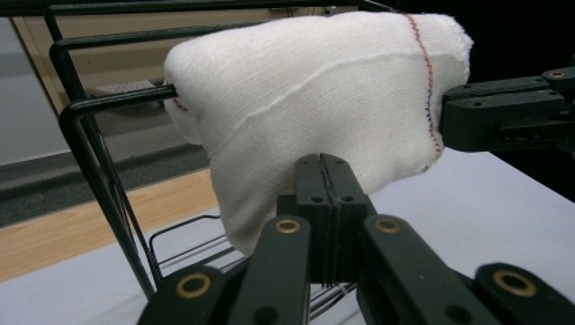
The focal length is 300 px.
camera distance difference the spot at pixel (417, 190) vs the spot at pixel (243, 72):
36 cm
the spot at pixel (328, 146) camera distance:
12 cm
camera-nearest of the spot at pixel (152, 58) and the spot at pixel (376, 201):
The spot at pixel (376, 201)
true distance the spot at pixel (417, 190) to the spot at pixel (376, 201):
8 cm
